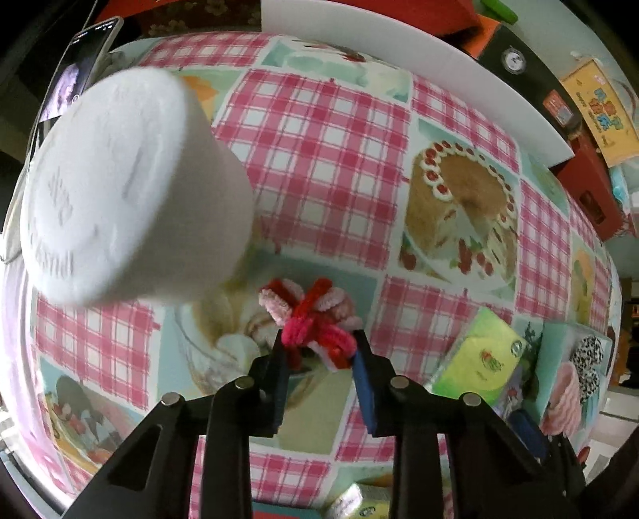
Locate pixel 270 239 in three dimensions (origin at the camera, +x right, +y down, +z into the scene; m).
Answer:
(-0.026, -0.019, 0.130)

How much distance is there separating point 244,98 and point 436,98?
0.151m

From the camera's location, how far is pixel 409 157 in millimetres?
141

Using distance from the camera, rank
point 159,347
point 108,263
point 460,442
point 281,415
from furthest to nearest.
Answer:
point 159,347, point 281,415, point 460,442, point 108,263

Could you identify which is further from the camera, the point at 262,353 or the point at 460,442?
the point at 262,353

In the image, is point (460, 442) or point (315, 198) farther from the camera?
point (315, 198)

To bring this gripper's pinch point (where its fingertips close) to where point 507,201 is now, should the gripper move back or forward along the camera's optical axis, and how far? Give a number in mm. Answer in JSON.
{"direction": "forward", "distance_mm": 23}

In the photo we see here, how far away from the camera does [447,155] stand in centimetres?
14.5

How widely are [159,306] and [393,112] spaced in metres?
0.197

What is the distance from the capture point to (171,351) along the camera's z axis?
117mm

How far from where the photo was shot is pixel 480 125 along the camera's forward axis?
0.501 ft

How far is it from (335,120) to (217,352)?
15.7cm

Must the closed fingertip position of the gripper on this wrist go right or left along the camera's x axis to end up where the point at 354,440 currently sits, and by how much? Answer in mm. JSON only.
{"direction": "right", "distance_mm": 23}

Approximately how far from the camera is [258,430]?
0.065 m

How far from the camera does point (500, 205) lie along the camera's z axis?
5.98 inches

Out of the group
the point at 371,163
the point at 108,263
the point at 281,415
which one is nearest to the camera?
the point at 108,263

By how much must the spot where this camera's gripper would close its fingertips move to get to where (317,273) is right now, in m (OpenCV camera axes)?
(0.000, -0.035, 0.002)

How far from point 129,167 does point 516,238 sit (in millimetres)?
233

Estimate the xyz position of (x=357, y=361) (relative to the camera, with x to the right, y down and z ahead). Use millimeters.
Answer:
(17, 37, 99)

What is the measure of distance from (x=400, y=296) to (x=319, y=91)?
0.145 meters

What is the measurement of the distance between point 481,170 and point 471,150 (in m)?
0.018

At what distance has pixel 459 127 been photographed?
0.149 m

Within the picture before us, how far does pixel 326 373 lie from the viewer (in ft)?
0.425

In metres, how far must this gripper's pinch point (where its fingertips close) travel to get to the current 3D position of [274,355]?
0.039

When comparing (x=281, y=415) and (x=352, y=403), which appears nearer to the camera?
(x=281, y=415)

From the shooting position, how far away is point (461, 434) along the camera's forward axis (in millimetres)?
54

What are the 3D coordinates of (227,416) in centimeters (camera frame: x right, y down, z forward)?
(-2.7, 4.2, 6.1)
